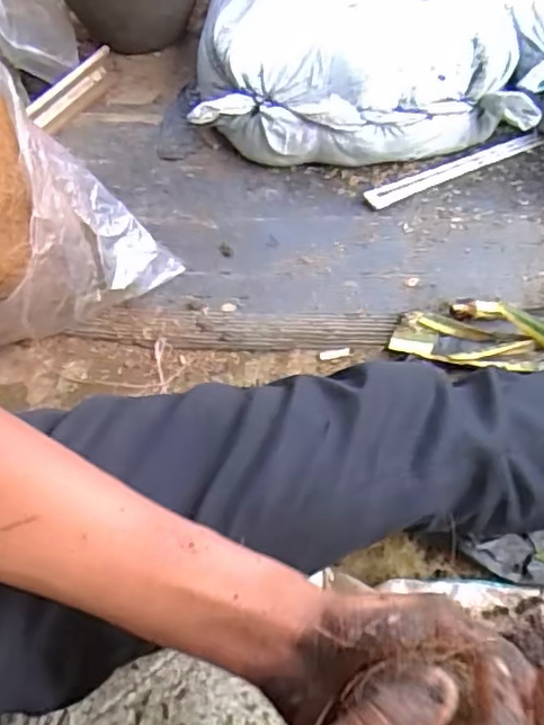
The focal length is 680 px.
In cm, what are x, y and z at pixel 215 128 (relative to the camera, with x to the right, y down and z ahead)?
(-8.1, -33.2, 94.7)

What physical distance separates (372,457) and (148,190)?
58.7 cm

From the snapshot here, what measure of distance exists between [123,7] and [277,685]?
1020 millimetres

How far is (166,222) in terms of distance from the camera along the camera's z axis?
864 mm

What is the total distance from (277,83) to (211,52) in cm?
12.5

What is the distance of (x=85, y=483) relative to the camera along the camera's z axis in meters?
0.32

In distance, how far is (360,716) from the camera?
0.22 meters

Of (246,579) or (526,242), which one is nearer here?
(246,579)

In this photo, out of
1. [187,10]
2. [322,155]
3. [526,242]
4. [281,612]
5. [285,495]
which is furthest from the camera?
[187,10]

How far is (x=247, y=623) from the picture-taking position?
30.2cm

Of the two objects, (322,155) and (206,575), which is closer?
(206,575)

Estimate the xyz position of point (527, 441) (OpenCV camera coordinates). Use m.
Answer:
(0.189, 0.058, 0.511)

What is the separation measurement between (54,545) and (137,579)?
0.134ft

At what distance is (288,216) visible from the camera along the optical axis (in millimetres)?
855

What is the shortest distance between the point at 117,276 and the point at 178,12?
0.60 metres

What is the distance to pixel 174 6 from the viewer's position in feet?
3.52

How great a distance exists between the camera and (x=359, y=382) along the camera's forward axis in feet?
1.56

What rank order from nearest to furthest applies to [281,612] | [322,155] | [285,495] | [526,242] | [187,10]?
[281,612] < [285,495] < [526,242] < [322,155] < [187,10]

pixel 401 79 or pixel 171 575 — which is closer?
pixel 171 575

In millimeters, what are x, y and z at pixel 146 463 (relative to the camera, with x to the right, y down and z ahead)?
(-76, 60, 407)

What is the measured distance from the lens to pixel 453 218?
2.712 feet

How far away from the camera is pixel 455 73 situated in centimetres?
84.1

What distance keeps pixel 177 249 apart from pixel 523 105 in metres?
0.46
